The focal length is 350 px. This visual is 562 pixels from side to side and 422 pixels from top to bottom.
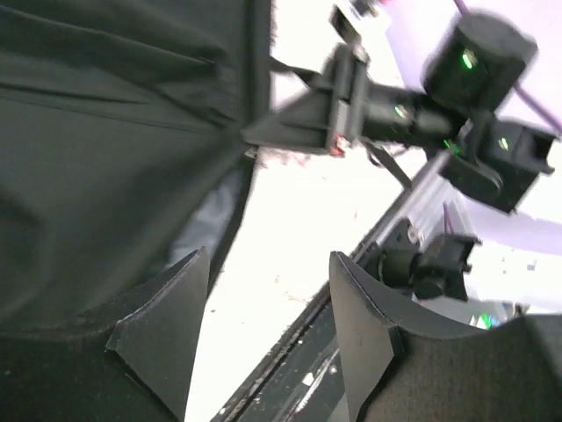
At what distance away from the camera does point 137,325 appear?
0.252 feet

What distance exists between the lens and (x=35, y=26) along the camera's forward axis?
9.38 inches

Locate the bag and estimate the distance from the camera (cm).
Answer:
(105, 132), 28.6 cm

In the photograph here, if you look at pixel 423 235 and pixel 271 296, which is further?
pixel 423 235

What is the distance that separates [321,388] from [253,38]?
446 millimetres

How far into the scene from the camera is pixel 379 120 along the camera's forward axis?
319 mm

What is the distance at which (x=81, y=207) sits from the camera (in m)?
0.28

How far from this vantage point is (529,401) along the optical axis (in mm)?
34

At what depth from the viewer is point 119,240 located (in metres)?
0.30

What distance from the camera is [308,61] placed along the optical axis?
0.48 m

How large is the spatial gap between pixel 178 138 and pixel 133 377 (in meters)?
0.28

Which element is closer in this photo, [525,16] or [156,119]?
[156,119]

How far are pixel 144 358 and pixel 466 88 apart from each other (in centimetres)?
30.4

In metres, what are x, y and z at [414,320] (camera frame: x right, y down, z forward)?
(0.028, 0.023, 0.074)

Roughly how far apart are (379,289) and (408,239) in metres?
0.55

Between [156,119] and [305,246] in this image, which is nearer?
[156,119]

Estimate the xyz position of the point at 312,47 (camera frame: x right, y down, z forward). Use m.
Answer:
(0.040, -0.239, 0.489)

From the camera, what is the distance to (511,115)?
0.58m
